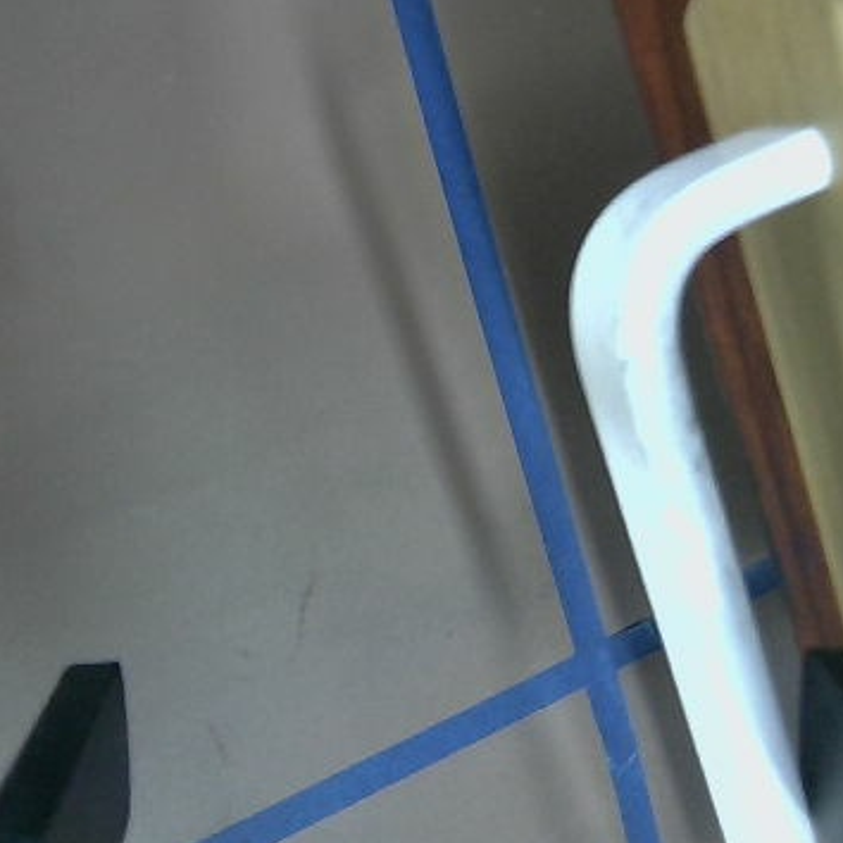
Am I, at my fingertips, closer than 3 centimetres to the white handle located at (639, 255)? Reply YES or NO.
NO.
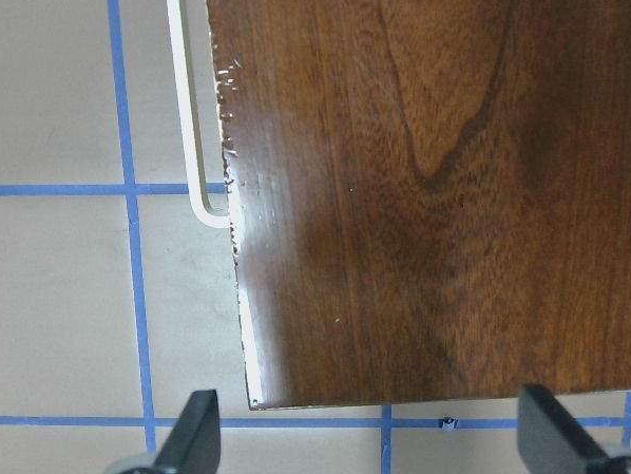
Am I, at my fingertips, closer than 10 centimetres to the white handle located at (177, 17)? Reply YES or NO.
NO.
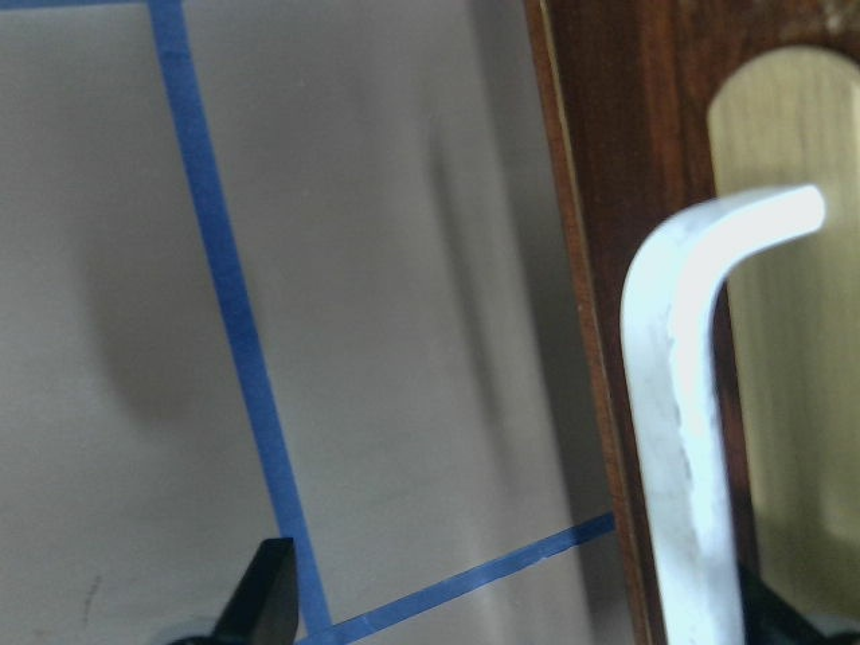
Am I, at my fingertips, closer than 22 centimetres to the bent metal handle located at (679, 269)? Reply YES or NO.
YES.
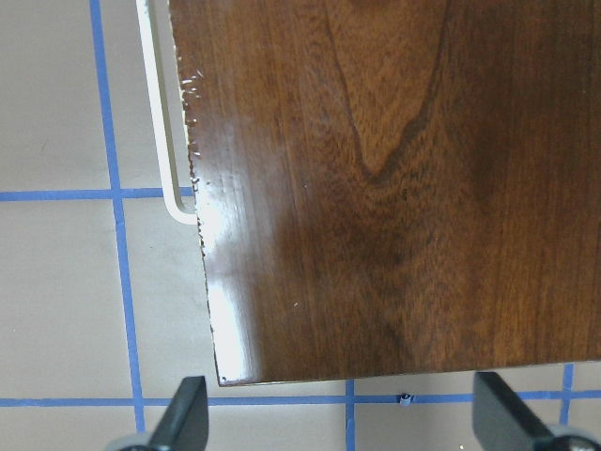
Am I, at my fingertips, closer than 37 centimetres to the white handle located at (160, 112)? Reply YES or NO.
YES.
